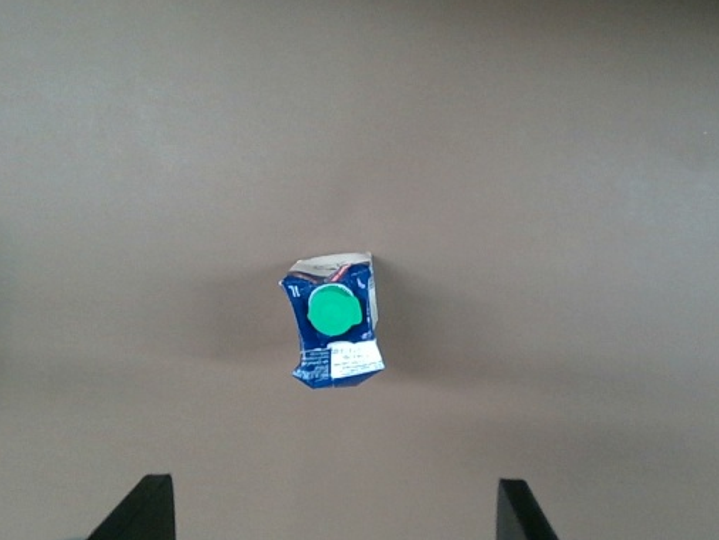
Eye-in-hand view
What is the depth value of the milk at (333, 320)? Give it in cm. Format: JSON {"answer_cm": 35.4}
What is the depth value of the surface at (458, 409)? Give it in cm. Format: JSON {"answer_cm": 55.9}
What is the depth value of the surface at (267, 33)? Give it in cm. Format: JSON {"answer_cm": 53.8}
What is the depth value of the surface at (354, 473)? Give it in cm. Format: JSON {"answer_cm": 56.6}
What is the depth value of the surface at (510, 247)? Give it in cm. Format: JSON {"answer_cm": 54.6}
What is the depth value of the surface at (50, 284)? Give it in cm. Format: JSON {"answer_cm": 56.1}
